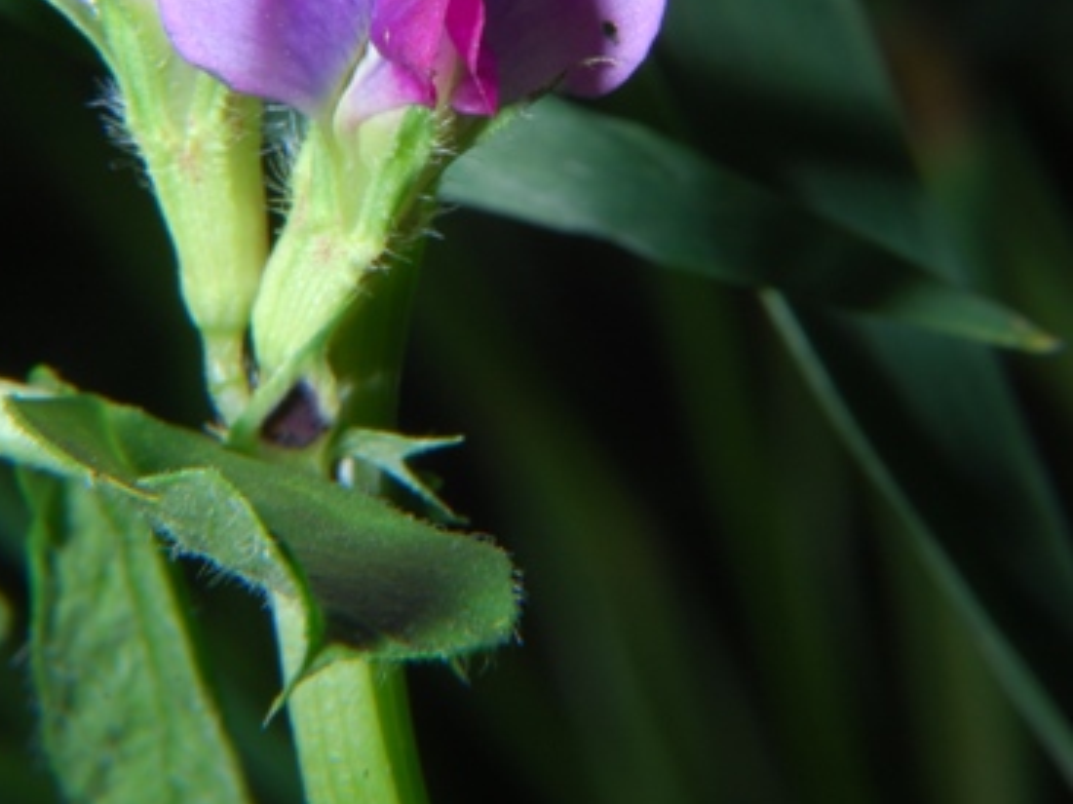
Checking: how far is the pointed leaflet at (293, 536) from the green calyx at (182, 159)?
I get 0.011 metres.
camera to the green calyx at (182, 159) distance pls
It's about 0.084 metres away.
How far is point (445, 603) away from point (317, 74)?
Around 0.013 metres, point to point.
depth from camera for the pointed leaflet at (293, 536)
It's roughly 0.079 metres from the lens.
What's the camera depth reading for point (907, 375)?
The depth is 0.112 metres.
